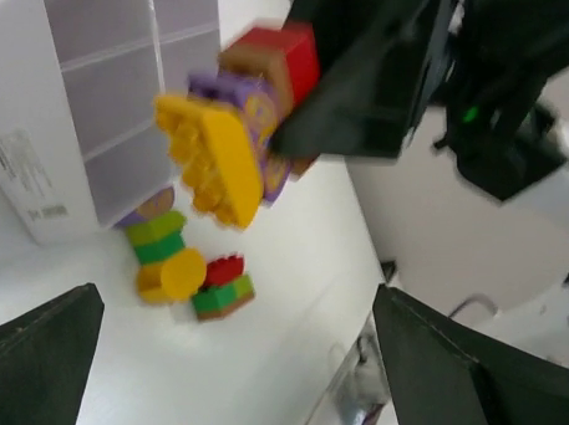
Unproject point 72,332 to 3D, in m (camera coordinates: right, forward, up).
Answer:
(-0.056, 0.125, -0.032)

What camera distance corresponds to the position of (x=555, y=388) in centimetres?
6.9

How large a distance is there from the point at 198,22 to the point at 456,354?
1.307ft

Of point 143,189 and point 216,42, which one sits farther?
point 216,42

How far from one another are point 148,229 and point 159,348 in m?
0.109

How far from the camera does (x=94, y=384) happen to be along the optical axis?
363 mm

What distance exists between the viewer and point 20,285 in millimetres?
332

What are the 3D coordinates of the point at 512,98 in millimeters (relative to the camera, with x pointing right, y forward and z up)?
(147, 327, 73)

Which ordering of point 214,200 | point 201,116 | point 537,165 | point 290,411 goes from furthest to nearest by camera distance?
point 290,411
point 537,165
point 214,200
point 201,116

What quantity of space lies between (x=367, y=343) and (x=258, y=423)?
29.5 centimetres

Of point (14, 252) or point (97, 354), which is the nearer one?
point (14, 252)

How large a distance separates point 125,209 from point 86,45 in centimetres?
12.7

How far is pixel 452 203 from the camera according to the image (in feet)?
2.973

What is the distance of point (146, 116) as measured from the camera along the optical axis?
1.221 feet

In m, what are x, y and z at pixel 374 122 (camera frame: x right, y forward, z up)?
(0.047, 0.264, 0.047)

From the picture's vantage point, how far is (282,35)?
21.7 centimetres

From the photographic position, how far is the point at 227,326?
1.696 ft

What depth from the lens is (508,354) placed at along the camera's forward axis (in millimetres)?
91

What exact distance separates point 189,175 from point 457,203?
778 millimetres

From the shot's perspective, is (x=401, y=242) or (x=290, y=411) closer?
(x=290, y=411)

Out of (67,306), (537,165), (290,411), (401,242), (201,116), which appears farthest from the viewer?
(401,242)

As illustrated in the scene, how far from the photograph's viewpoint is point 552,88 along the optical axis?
77.9 cm

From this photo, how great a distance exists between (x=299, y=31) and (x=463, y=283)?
83.1 cm
